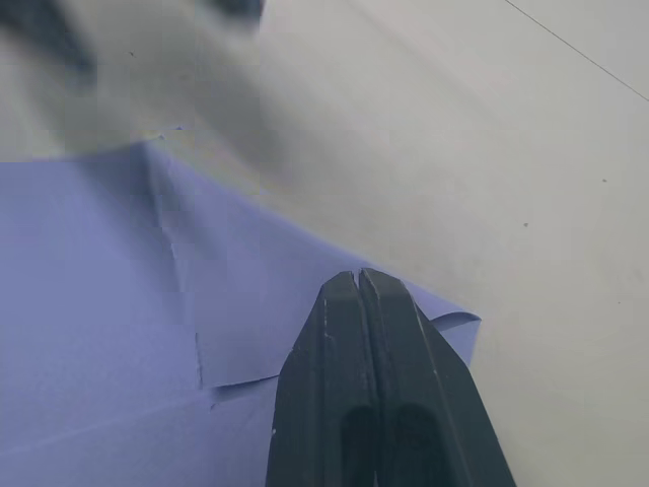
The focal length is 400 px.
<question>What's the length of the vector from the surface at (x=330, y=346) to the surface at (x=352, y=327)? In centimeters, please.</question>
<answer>0.6 centimetres.</answer>
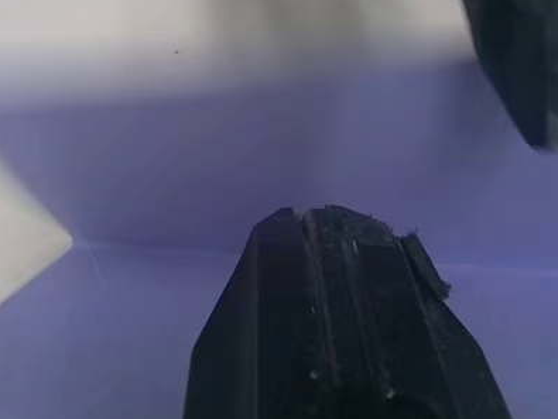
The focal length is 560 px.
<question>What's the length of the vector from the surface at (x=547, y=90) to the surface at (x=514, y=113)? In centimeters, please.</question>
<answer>0.7 centimetres.</answer>
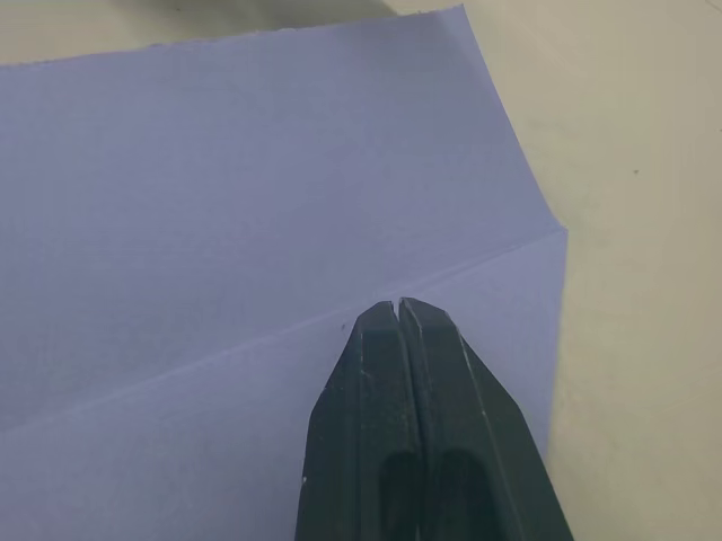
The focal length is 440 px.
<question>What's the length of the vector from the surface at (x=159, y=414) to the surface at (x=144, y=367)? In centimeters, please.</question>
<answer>1.0 centimetres.</answer>
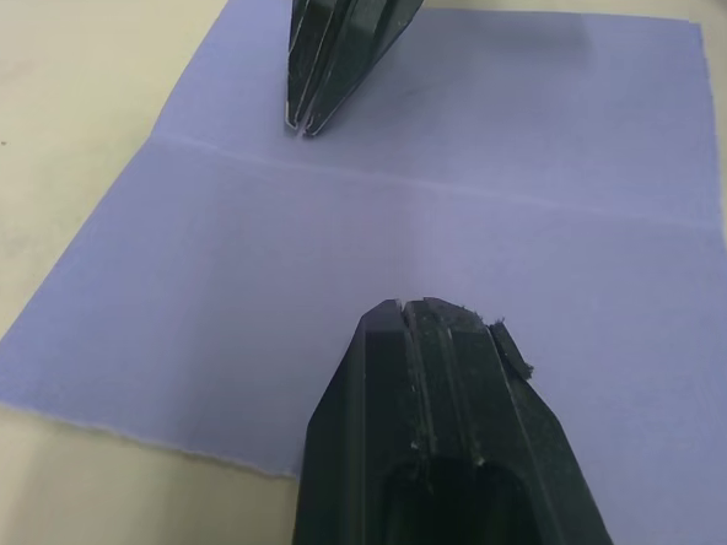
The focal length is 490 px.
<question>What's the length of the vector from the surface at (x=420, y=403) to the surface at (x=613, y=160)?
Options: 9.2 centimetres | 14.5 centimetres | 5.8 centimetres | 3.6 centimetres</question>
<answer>9.2 centimetres</answer>
